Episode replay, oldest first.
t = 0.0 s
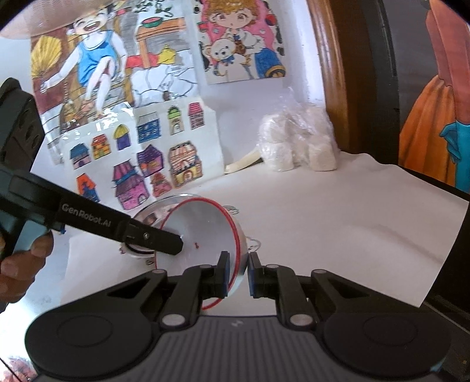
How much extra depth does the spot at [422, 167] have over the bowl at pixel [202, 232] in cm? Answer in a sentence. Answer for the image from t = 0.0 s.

The camera's distance to the spot at [422, 167] is greater than its distance to the bowl at pixel [202, 232] by 38 centimeters.

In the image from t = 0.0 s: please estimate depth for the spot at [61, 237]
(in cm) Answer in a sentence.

In camera coordinates, the spot at [61, 237] has a depth of 40 centimeters.

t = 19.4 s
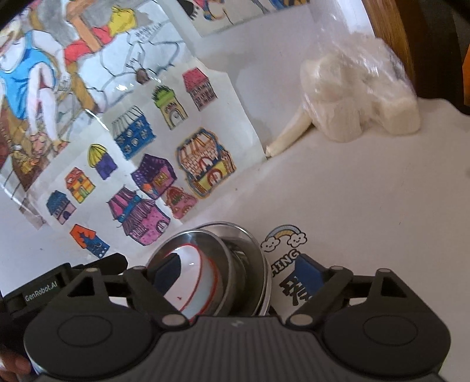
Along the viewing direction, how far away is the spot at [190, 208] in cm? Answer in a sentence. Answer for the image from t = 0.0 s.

The depth of the spot at [190, 208] is 16 centimeters.

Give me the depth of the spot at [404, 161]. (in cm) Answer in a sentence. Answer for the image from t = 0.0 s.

The estimated depth of the spot at [404, 161] from the camera is 61 centimeters.

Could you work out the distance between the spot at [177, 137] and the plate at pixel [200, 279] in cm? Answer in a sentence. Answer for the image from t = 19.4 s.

Going straight from the spot at [177, 137] to the plate at pixel [200, 279] covers 22 centimeters.

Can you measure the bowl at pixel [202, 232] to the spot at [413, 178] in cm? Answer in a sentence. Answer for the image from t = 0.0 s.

The distance of the bowl at pixel [202, 232] from the spot at [413, 178] is about 50 centimeters.

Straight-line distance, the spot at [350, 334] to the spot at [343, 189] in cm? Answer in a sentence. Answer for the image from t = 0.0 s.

Measured point to point, the spot at [350, 334] and the spot at [343, 189] are 42 centimeters apart.

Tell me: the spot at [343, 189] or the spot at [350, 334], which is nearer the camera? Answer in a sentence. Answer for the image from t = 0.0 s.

Of the two, the spot at [343, 189] and the spot at [350, 334], the one nearest the camera is the spot at [350, 334].

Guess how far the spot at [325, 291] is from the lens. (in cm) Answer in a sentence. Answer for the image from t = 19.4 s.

The spot at [325, 291] lies at roughly 7 centimeters from the camera.

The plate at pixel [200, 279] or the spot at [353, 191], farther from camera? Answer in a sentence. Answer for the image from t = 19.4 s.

Depth comparison of the plate at pixel [200, 279] and the spot at [353, 191]: the farther is the spot at [353, 191].

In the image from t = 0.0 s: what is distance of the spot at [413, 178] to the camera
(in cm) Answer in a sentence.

The scene depth at the spot at [413, 178] is 39 centimeters.

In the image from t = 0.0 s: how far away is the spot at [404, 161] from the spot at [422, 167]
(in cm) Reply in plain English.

Straight-line distance, the spot at [422, 167] to the spot at [404, 161]: 8 centimeters.

